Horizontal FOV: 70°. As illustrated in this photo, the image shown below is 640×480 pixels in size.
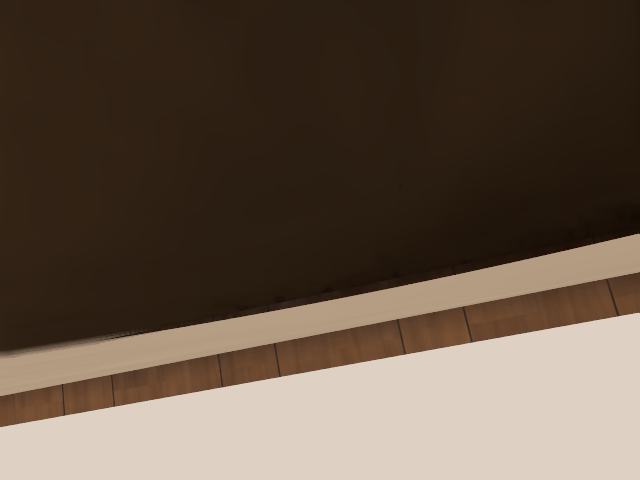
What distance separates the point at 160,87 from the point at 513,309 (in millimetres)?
854

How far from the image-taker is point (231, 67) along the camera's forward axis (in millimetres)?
135

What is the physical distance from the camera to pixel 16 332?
62.8cm

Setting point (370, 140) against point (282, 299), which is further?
point (282, 299)

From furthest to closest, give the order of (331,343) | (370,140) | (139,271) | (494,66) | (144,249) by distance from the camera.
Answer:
(331,343), (139,271), (144,249), (370,140), (494,66)

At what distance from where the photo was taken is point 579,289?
84.3 cm

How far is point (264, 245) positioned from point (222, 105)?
235 mm

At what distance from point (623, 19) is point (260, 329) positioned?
0.567 feet

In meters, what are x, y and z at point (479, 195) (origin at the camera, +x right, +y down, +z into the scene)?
(0.124, -0.035, 0.354)

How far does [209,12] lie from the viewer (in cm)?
11.2

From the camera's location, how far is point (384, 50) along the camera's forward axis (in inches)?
5.55

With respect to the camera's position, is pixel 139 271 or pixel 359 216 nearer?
pixel 359 216

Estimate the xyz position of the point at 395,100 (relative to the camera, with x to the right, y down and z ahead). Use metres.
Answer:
(0.029, -0.054, 0.175)

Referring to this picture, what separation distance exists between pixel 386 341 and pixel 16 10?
0.865 m

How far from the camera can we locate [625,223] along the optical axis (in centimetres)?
73.5

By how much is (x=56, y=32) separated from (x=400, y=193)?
0.753 feet

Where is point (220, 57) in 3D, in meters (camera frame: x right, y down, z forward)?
(-0.028, -0.052, 0.129)

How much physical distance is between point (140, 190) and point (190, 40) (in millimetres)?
111

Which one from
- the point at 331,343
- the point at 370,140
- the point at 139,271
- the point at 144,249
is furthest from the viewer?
the point at 331,343

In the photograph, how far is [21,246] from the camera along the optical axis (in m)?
0.262

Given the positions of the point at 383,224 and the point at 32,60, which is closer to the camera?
the point at 32,60

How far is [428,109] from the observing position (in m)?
0.188

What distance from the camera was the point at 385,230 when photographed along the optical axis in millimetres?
418
